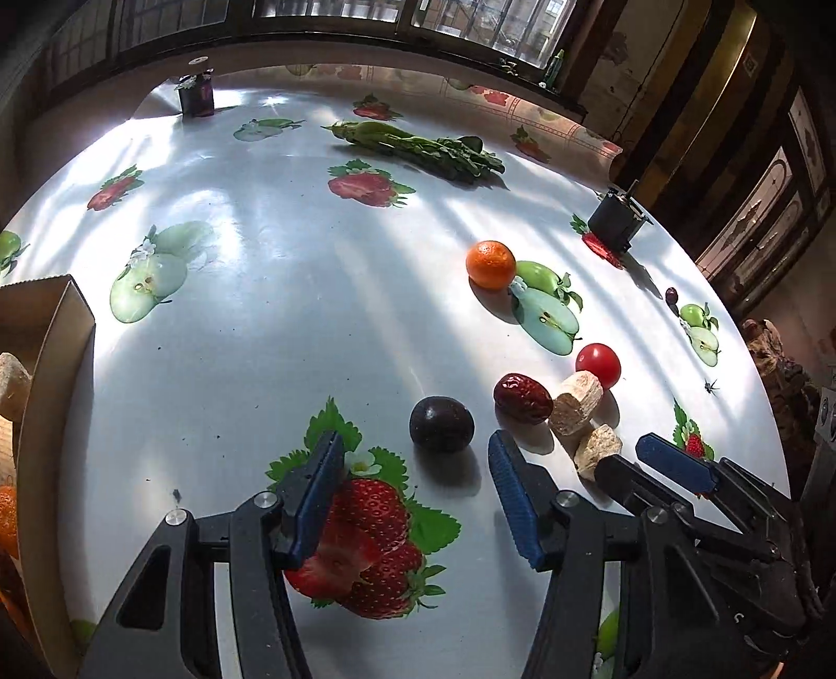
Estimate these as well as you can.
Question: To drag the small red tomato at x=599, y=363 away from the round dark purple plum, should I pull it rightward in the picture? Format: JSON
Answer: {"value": "yes"}

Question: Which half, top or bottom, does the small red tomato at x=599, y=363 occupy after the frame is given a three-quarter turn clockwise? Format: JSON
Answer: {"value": "top"}

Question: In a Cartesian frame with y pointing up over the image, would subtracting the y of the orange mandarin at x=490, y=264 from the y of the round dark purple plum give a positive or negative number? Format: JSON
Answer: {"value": "negative"}

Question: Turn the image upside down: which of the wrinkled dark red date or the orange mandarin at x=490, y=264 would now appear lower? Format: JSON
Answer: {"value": "the orange mandarin"}

